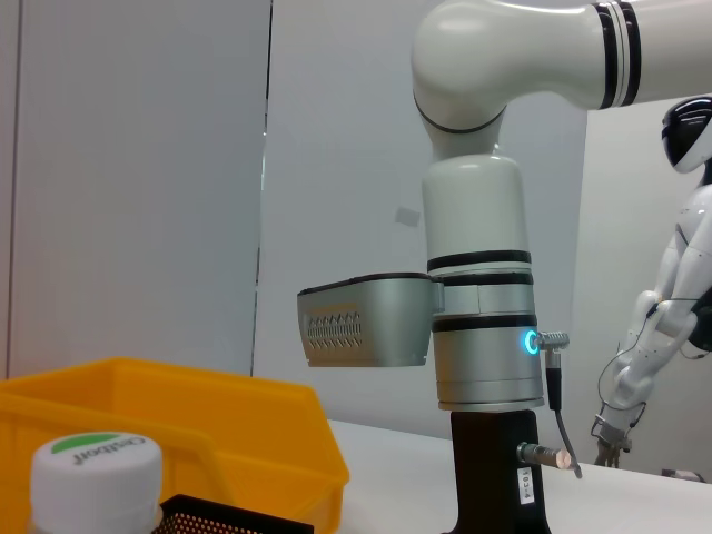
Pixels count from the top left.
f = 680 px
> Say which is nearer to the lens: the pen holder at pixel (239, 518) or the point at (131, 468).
The point at (131, 468)
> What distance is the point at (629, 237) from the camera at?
2.413 meters
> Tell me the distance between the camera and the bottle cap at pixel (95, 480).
0.177 meters
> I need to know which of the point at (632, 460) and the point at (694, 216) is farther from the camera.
The point at (632, 460)
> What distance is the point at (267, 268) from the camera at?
0.897 meters
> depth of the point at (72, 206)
0.578 meters
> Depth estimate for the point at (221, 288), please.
0.820 meters
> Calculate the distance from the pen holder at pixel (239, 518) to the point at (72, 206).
0.364 meters
